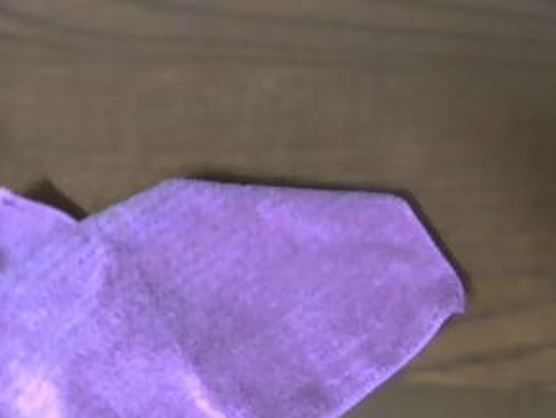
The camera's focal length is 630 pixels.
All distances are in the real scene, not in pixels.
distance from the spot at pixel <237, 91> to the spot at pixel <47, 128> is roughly 13 cm
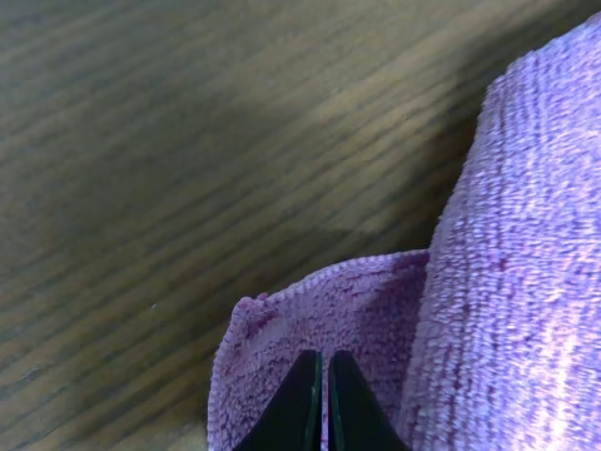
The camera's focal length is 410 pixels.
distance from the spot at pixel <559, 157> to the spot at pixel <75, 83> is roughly 13 cm
